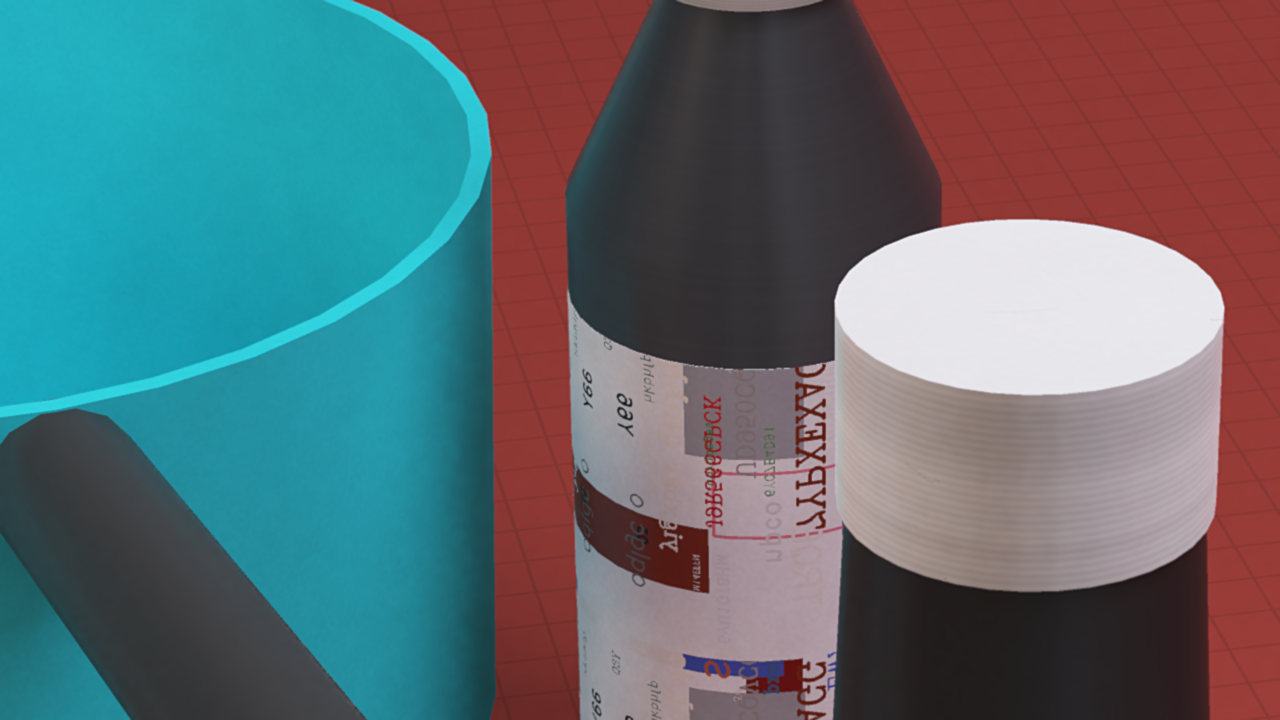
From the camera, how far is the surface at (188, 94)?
31 inches

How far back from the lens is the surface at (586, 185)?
26 inches

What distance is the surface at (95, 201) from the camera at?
32 inches

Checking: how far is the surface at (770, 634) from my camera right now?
27 inches

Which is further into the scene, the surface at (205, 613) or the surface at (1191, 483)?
the surface at (205, 613)

